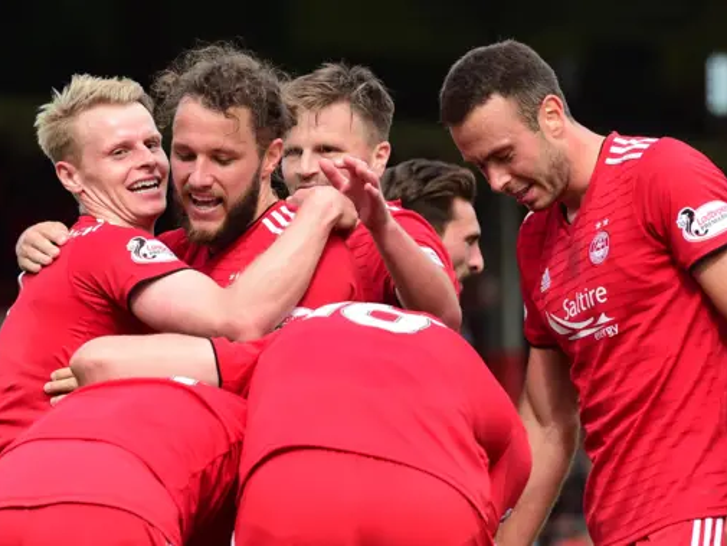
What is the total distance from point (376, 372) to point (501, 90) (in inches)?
93.3

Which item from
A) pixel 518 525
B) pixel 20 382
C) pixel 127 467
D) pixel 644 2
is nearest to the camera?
pixel 127 467

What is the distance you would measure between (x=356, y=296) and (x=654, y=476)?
1085 millimetres

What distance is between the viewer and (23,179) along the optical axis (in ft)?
105

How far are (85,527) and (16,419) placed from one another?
1784 mm

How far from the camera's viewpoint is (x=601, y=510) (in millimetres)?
8515

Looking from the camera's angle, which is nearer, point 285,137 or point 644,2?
point 285,137

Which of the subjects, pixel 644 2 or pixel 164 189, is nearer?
pixel 164 189

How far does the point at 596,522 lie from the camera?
8570 millimetres

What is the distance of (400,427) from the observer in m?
6.27

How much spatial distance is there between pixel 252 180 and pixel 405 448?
2.61 meters

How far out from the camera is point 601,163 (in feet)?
28.0

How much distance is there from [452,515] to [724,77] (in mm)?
31054

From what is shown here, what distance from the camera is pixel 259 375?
6.75 m

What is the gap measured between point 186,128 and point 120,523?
275 centimetres

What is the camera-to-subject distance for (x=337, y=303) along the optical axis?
7765 millimetres

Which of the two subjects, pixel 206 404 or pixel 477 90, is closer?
pixel 206 404

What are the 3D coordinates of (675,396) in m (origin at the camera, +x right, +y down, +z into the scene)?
(0.92, 0.36, 8.06)

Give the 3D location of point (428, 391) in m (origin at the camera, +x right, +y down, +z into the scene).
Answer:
(0.15, 0.28, 6.44)

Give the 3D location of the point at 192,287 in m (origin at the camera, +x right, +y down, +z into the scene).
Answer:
(-0.48, 0.04, 7.70)

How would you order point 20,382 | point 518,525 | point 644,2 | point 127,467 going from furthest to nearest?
point 644,2 → point 518,525 → point 20,382 → point 127,467

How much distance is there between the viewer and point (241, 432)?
672 centimetres

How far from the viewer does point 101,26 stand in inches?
1169
